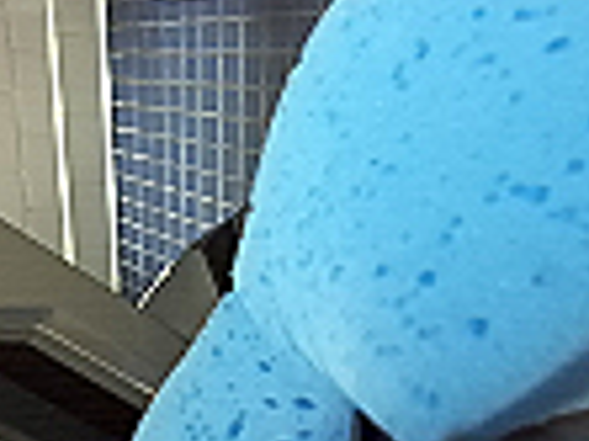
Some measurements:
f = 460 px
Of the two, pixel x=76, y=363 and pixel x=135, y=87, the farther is pixel x=135, y=87.
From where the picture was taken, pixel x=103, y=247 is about 115.2 cm away.
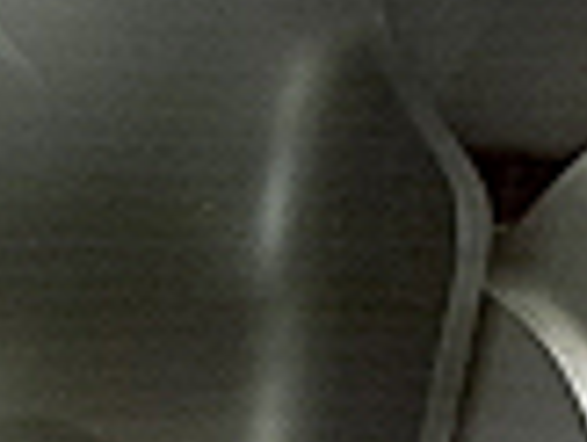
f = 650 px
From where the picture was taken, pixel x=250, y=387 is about 18.1 cm away.
